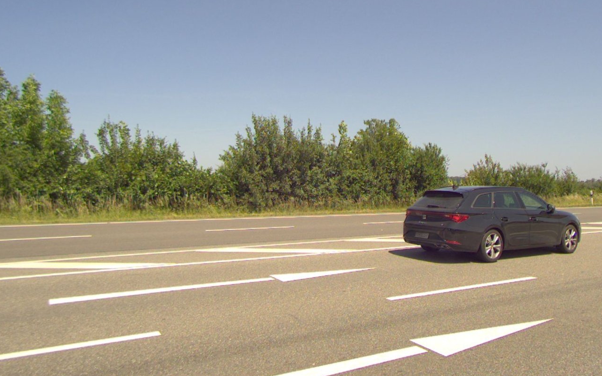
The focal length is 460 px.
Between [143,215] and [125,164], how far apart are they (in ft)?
9.59

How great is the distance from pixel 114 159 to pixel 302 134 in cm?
941

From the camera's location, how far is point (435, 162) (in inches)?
1141

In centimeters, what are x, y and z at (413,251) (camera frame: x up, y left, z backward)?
(-128, -236, -966)

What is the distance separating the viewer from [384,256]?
897 centimetres

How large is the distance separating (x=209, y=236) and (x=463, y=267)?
6.31m

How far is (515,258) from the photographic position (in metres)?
9.03

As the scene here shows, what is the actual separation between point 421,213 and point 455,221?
652mm

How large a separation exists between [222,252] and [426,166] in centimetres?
2102

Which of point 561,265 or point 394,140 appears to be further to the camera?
point 394,140

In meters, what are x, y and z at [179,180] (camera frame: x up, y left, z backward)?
(0.33, 5.52, -21.28)

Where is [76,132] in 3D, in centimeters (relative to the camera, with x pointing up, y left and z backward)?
(236, 996, -2095)

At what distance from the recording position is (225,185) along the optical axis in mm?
22744

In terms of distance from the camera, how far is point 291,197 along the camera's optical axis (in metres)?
24.0

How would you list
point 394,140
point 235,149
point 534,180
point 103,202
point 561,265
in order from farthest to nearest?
point 534,180
point 394,140
point 235,149
point 103,202
point 561,265

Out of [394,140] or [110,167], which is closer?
[110,167]

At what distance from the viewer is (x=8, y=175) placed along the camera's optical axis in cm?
1752

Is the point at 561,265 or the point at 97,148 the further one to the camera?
the point at 97,148

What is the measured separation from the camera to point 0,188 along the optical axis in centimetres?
1802

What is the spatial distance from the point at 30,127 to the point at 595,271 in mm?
19926

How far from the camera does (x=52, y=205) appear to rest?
749 inches

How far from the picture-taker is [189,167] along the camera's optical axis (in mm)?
22789

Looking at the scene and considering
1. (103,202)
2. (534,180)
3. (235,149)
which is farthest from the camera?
(534,180)
